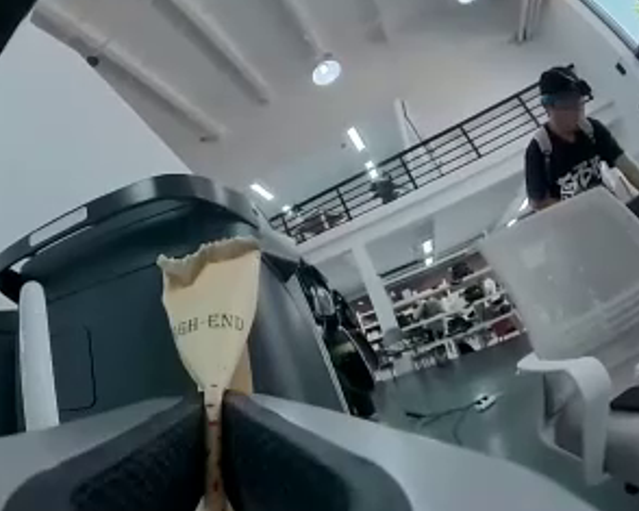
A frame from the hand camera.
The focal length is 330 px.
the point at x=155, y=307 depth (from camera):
403mm.
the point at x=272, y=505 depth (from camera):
83mm.
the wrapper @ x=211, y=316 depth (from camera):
113mm.
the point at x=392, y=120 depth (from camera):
5690mm.
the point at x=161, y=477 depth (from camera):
75mm.
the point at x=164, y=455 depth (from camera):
77mm.
